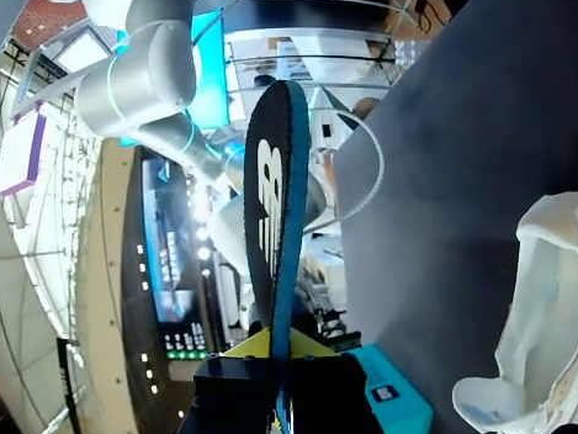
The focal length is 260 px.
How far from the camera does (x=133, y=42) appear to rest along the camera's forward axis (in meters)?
0.250

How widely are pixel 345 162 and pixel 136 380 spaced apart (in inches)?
269.73

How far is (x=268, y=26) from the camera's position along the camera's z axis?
1.416m

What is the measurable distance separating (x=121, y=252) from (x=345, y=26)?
19.705 ft

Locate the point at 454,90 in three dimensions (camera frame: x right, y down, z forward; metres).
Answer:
(0.241, -0.187, 0.292)

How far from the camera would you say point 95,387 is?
3589mm

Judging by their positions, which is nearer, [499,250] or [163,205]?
[499,250]

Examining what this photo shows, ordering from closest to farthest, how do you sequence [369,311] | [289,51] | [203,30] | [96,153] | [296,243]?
[296,243] → [203,30] → [369,311] → [289,51] → [96,153]

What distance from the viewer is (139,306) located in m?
5.532

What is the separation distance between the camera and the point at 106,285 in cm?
469.1

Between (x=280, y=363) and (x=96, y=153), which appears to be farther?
(x=96, y=153)

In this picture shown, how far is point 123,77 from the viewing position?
253mm

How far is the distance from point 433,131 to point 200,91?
1.192 m

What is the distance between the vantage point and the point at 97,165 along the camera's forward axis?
16.138ft

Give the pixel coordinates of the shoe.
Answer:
(544,311)

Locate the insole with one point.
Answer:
(270,211)

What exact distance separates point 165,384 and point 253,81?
7.458 m

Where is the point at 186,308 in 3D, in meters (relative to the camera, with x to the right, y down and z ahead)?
(-2.652, 2.366, 6.104)

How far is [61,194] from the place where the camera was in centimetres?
396.2
